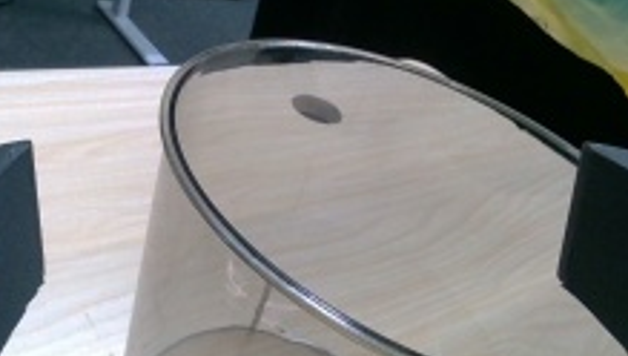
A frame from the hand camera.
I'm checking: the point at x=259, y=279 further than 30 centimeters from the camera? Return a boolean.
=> False
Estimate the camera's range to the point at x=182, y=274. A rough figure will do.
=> Approximately 15 centimeters
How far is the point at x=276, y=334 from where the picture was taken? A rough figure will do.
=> Approximately 13 centimeters
